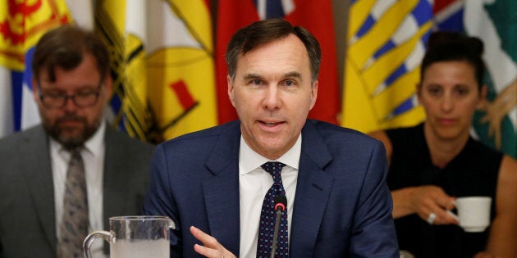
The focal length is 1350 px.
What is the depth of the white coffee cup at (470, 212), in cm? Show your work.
Edges: (452, 214), (490, 214)
Actual size ~ 18.8 cm
Size in the image = 490 - 452 = 38 px
Depth = focal length * actual size / size in the image = 1350 * 18.8 / 38 = 667.9 cm
